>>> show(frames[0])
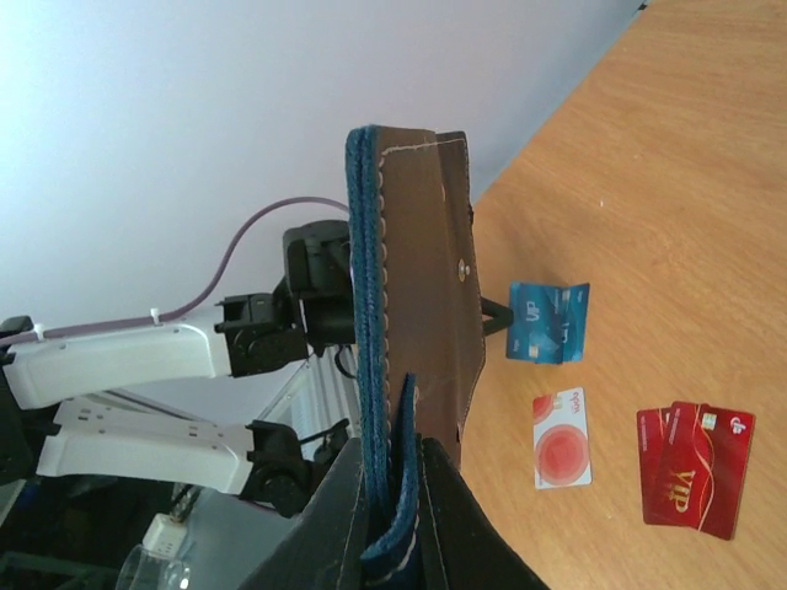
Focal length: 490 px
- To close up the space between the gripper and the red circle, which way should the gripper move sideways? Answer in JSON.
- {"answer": "right"}
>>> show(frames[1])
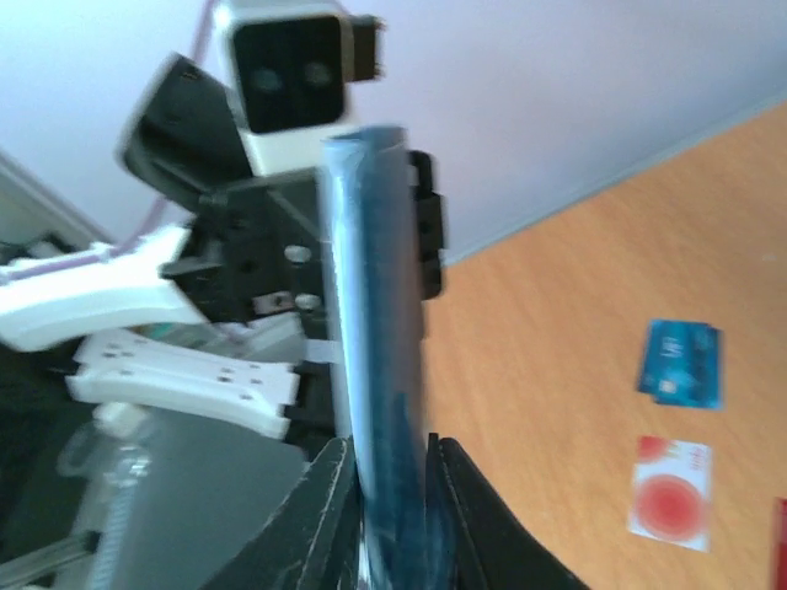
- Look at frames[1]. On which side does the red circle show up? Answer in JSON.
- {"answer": "right"}
